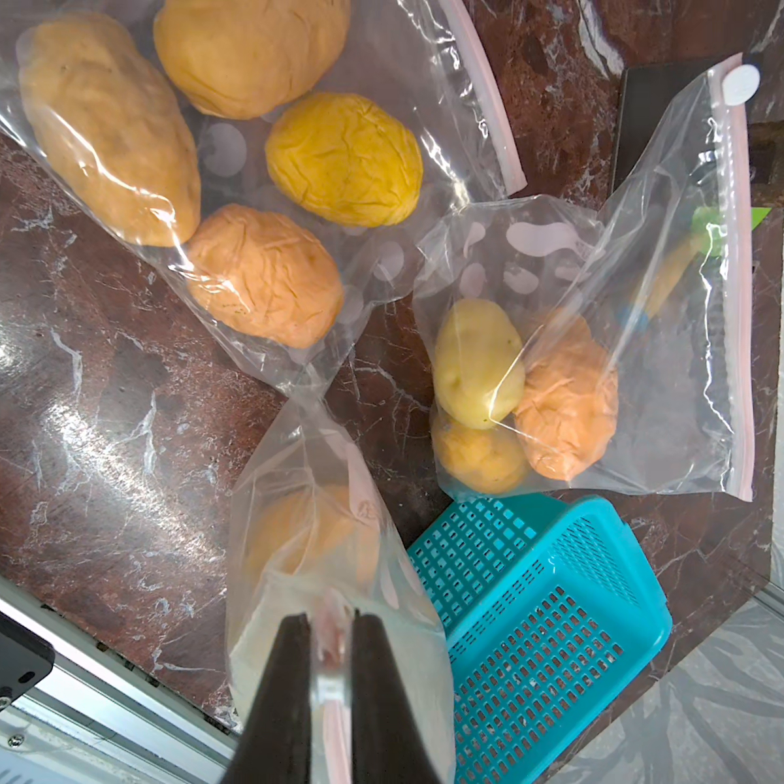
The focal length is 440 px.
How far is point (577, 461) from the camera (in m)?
0.28
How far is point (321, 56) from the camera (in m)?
0.20
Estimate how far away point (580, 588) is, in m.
0.48
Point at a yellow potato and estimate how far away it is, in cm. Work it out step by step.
Position in the image: (342, 153)
Edge pixels: (275, 123), (419, 195)
Span in pixels = √((419 - 275)² + (195 - 123)²) = 161 px
Physical span ≈ 8.3 cm
Depth = focal length × physical span / span in pixels = 440 × 8.3 / 161 = 22.7 cm
